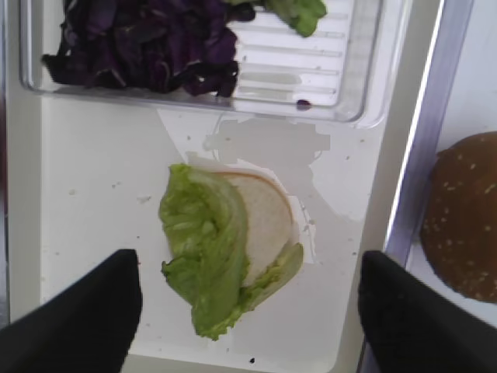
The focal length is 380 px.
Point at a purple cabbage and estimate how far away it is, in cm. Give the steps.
Position in the image: (158, 46)
Edge pixels: (61, 36), (235, 49)
Apparent size = √((235 - 61)² + (49 - 36)²) = 174 px
Physical size ≈ 10.0 cm
Distance from the camera = focal length × physical size / apparent size = 380 × 10.0 / 174 = 21.8 cm
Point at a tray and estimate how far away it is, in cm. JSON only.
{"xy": [331, 69], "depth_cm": 24.4}
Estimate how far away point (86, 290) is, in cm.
9.0
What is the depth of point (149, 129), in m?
0.260
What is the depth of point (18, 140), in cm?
25.1
